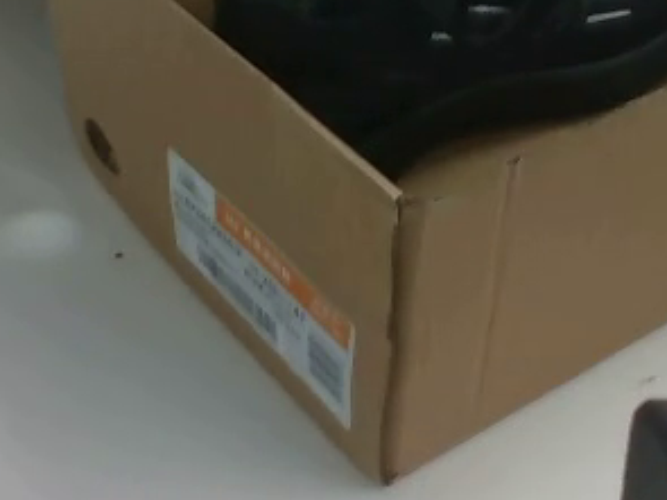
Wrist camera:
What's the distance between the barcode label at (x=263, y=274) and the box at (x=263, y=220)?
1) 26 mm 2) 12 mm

1

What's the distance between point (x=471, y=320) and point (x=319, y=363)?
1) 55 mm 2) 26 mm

1

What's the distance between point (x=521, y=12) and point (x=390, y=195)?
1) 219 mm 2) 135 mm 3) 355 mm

1

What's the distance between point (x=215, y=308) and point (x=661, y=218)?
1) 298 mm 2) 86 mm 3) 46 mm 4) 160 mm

4

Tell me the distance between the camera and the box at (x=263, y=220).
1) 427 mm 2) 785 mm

1

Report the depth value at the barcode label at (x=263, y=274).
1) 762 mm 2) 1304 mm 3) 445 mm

3

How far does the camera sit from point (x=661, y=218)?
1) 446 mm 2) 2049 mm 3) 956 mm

1

